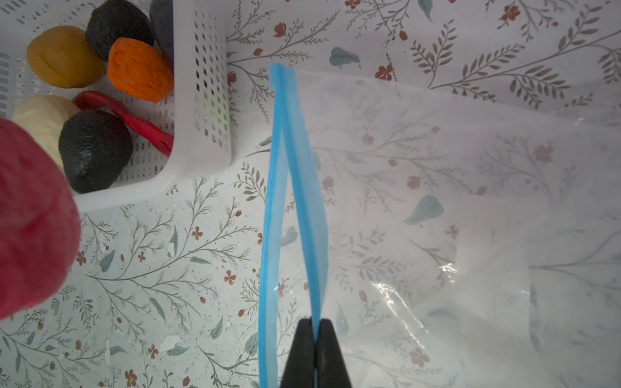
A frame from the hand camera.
The depth of the spot at pixel 205,334 is 265 mm.
Of the spot at pixel 146,218 and the spot at pixel 340,195, the more distant from the viewpoint is the spot at pixel 146,218.
Between the spot at pixel 215,297 and the spot at pixel 180,2, the greater distance from the camera belongs to the spot at pixel 215,297.
The depth at the spot at pixel 223,146 is 237 mm.
